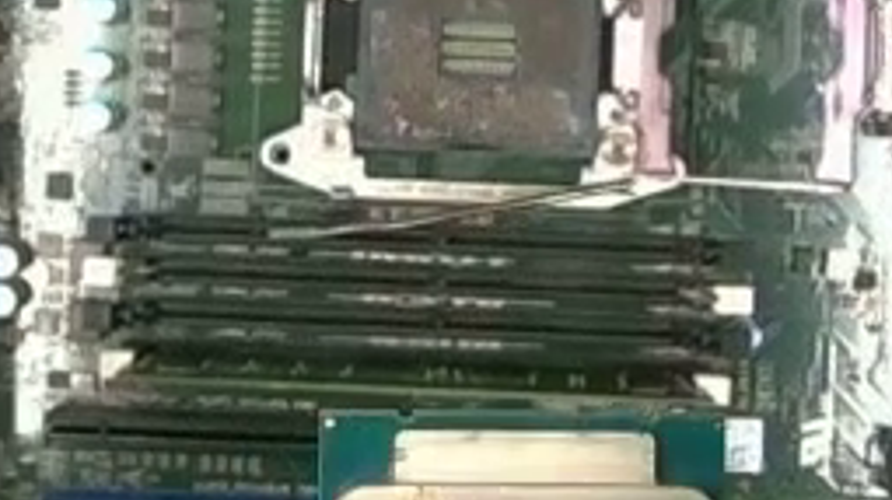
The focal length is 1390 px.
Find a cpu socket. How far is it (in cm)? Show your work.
Location: (480, 29)
Opposite edges: (305, 43), (659, 54)
Apparent span = sqrt((659 - 305)^2 + (54 - 43)^2) = 354 px
Physical span ≈ 8.6 cm
Distance = focal length * physical span / apparent span = 1390 * 8.6 / 354 = 33.8 cm
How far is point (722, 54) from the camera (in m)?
0.343
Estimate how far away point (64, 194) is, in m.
0.337
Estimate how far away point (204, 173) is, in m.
0.340
